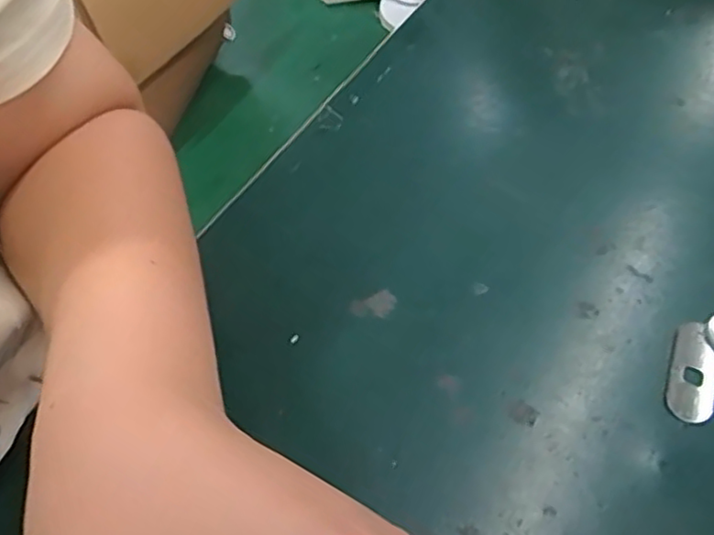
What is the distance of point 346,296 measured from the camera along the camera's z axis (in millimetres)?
310

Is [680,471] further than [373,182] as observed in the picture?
No

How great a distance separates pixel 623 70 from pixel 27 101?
1.114 feet

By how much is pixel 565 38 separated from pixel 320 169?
197mm

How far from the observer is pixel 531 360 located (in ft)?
0.94

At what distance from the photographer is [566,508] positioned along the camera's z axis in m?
0.24

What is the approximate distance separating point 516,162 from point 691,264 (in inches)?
4.20

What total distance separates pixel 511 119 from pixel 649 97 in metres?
0.08

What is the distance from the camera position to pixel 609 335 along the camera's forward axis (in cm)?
29.2

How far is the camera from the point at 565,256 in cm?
32.2

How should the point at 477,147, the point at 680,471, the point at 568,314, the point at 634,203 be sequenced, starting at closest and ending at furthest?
the point at 680,471, the point at 568,314, the point at 634,203, the point at 477,147

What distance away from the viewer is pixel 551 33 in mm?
437

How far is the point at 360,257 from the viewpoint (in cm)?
32.7

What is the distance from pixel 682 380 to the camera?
0.910 ft

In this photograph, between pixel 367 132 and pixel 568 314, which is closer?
pixel 568 314

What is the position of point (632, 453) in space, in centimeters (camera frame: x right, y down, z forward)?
(11.0, 7.4, 25.8)

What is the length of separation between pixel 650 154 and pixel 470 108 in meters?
0.11

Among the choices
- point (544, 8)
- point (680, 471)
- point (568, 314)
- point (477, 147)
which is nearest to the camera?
point (680, 471)

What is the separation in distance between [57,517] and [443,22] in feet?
1.37

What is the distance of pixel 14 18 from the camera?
22.3 cm

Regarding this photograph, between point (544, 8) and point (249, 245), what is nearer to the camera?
point (249, 245)

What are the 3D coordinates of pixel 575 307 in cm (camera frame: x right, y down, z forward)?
(10.2, 1.9, 30.4)

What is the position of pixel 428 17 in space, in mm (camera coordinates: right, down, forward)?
(51, -179, 463)
